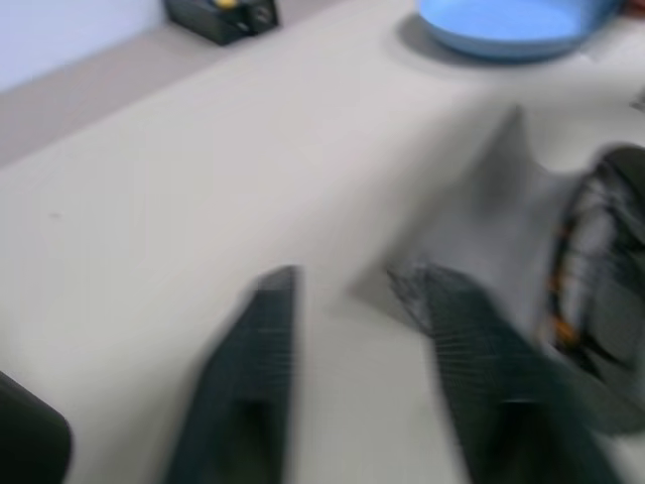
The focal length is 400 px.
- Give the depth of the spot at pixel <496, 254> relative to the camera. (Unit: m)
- Approximately 0.222 metres.
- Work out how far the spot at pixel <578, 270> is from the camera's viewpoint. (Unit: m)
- Close to 0.201 metres.
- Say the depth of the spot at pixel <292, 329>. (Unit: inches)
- The spot at pixel <292, 329> sits about 3.0 inches away.
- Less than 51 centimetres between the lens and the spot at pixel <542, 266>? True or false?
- True
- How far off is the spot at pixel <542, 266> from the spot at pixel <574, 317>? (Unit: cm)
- 3.6 centimetres or so.
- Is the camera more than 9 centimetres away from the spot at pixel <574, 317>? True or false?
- True
